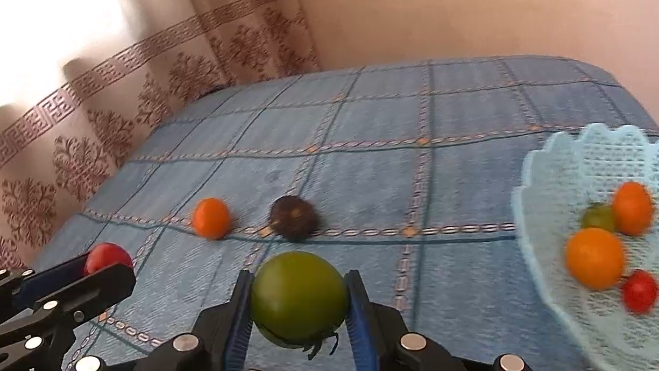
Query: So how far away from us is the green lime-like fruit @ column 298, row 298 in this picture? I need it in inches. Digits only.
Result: 4.0
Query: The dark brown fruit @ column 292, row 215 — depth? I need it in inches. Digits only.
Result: 10.6
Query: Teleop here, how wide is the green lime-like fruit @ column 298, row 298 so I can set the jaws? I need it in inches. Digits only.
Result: 1.3
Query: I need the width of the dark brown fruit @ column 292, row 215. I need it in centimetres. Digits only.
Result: 4.2
